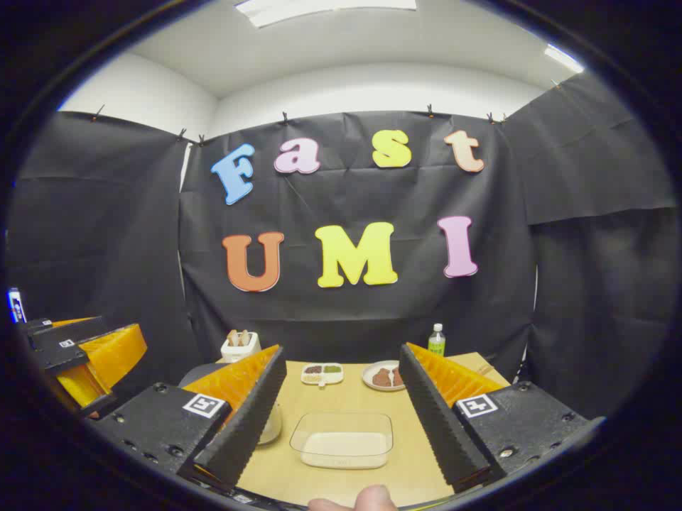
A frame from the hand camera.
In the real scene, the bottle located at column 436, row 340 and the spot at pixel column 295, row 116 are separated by 1473mm, point to point.
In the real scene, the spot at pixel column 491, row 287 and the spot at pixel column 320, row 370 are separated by 879mm, point to point.
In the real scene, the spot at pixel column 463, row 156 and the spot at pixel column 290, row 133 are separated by 940mm, point to point.
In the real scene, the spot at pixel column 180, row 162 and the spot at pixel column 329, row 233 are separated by 953mm, point to point.
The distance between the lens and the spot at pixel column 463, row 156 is 973mm.
